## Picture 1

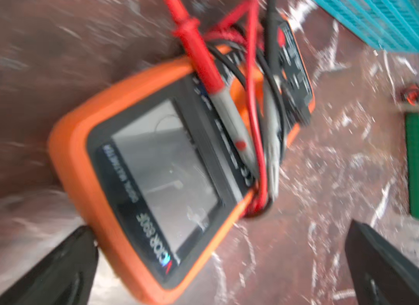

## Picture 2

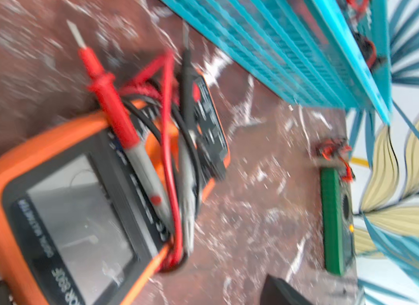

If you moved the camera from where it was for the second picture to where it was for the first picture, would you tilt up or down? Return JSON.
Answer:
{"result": "down"}
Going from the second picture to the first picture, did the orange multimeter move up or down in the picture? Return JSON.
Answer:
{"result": "up"}
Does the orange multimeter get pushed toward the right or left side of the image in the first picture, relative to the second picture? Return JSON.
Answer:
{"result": "right"}
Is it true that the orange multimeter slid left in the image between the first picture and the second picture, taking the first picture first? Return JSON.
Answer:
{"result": "yes"}
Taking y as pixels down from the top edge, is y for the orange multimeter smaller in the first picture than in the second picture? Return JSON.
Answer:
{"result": "yes"}
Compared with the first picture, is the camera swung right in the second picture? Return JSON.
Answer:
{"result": "yes"}
